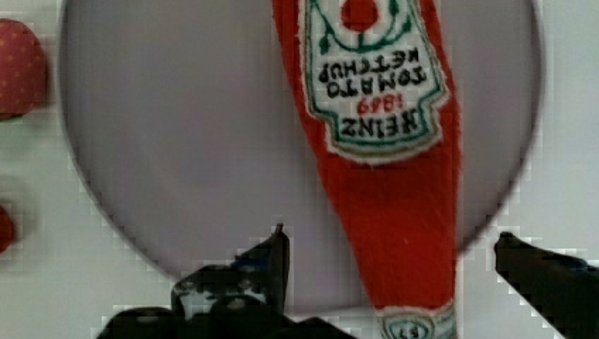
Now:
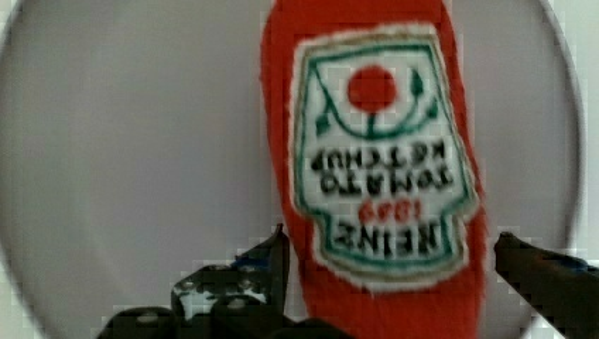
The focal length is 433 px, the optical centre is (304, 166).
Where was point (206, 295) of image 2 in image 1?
on the gripper
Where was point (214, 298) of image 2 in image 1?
on the gripper
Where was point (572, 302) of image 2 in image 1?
on the gripper
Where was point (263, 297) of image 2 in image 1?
on the gripper
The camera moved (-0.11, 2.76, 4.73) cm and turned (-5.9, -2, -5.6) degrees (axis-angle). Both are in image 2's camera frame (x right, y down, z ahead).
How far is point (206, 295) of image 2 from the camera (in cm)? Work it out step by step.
In image 1: it moves with the camera, so can't triangulate
Estimated depth ≈ 10.8 cm
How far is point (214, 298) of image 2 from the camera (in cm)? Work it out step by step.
In image 1: it moves with the camera, so can't triangulate
Estimated depth ≈ 10.7 cm
